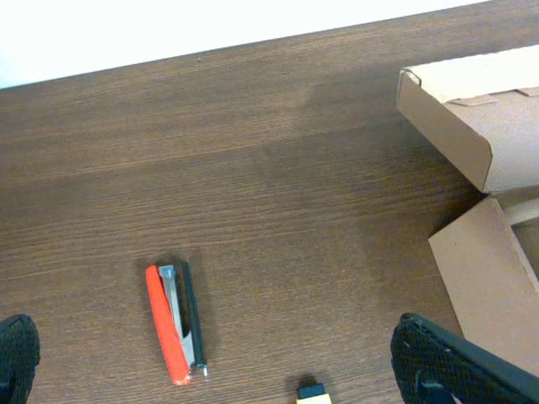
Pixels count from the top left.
Could you work out the full three-part move from my fingertips to the box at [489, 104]? Use millimeters.
Right 255 mm; up 6 mm; forward 275 mm.

